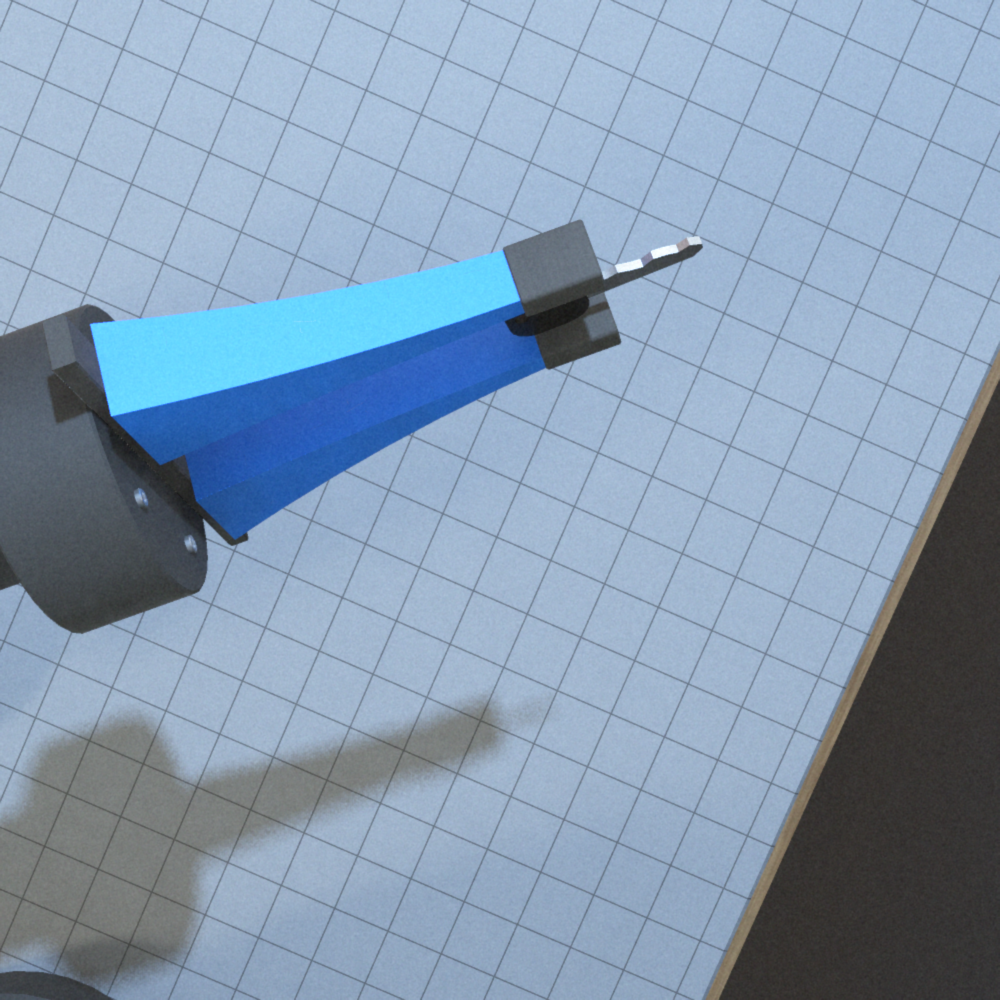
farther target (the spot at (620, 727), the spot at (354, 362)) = spot at (620, 727)
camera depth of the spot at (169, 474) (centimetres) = 44.2
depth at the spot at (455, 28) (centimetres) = 70.4
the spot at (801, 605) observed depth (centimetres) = 71.8
